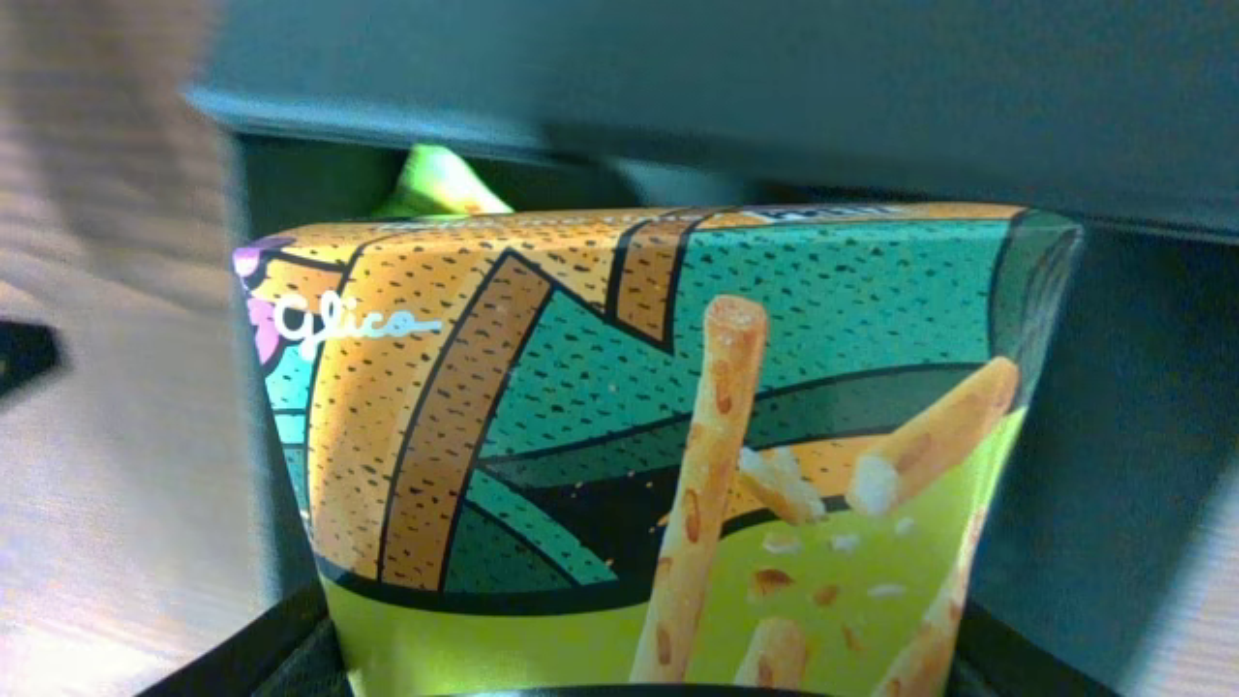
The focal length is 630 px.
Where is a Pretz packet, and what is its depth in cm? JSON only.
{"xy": [647, 419], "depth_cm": 6.1}
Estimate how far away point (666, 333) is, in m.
0.059
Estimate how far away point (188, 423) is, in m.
0.256
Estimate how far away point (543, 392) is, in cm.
6.0
